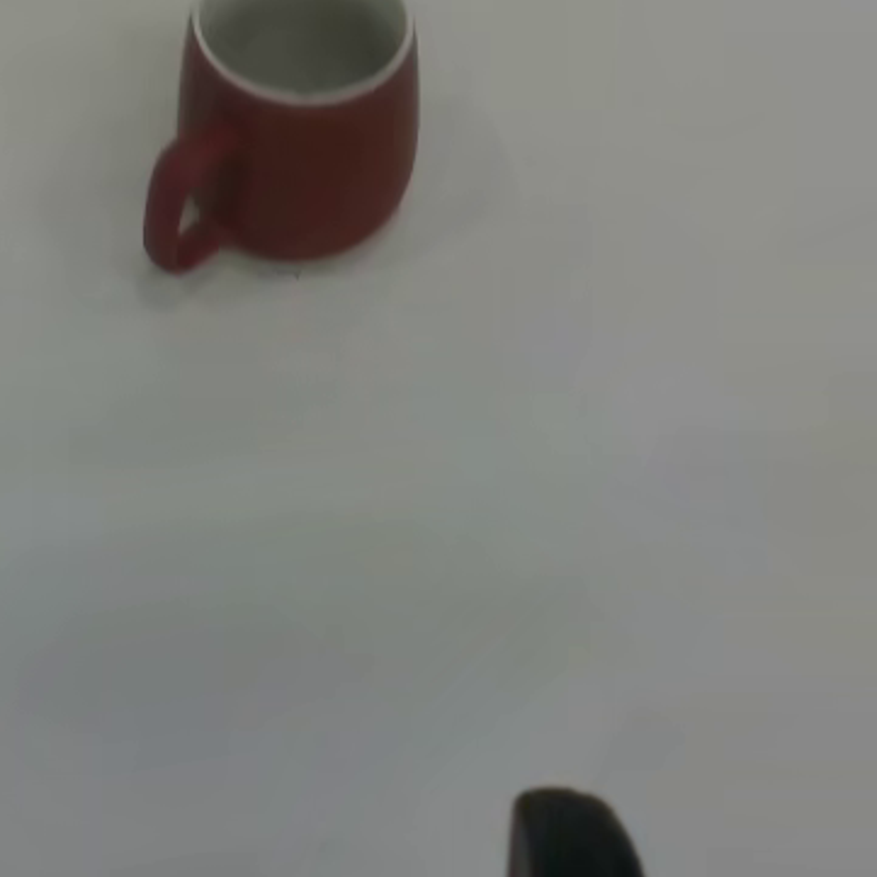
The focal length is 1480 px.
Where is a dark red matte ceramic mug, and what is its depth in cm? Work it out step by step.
Location: (292, 154)
Edges: (180, 112), (416, 112)
Size in the image = 416 - 180 = 236 px
Real size ≈ 8.6 cm
Depth = focal length * real size / size in the image = 1480 * 8.6 / 236 = 53.9 cm
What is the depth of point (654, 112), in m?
0.62
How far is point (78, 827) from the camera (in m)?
0.48
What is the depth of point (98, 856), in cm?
47.7
